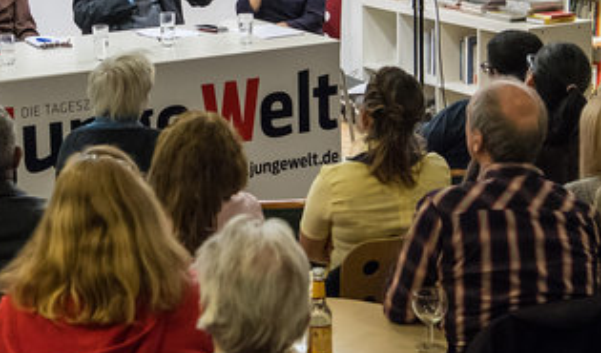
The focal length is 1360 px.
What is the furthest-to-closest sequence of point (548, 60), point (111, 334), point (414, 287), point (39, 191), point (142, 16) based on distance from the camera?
1. point (142, 16)
2. point (39, 191)
3. point (548, 60)
4. point (414, 287)
5. point (111, 334)

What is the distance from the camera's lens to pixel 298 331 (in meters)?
2.47

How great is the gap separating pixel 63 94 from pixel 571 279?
10.2 feet

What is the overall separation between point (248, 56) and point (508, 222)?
10.3ft

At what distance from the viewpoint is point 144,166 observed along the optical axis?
4.75 metres

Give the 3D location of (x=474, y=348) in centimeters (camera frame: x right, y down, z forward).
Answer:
(38, 37, 303)

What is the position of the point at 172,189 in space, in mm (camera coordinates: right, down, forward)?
(-346, 36, 3679)

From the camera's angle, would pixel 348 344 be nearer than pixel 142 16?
Yes

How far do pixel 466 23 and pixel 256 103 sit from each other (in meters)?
2.32

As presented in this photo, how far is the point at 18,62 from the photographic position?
605 cm

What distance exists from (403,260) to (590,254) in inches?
17.8

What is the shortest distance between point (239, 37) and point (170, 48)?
43cm

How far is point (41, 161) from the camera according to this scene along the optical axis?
19.4 feet

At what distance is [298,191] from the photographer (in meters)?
6.63

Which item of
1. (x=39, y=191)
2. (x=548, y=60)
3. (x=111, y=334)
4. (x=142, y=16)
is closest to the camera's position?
(x=111, y=334)

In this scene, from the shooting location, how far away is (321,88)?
657 centimetres

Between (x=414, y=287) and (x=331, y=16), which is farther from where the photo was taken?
(x=331, y=16)

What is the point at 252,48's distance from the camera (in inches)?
249

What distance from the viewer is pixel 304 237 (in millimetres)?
4108

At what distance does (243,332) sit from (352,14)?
22.7 ft

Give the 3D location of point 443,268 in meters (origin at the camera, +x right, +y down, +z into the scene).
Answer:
(0.35, 0.22, 3.35)

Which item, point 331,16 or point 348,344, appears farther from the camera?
point 331,16

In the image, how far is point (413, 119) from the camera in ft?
13.5
